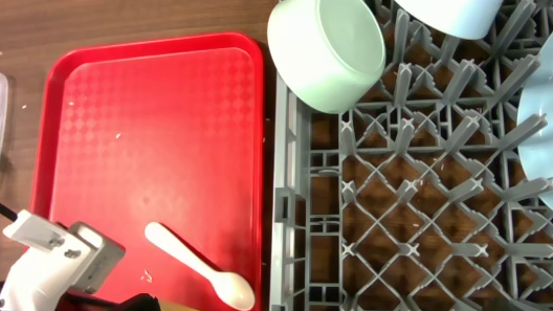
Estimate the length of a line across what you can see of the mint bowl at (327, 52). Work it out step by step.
Physical size: about 10.6 cm
Opposite edges: (271, 57), (384, 57)
Apparent size = 384 - 271 = 113 px
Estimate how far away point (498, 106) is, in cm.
35.4
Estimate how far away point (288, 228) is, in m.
0.292
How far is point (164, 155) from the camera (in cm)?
41.7
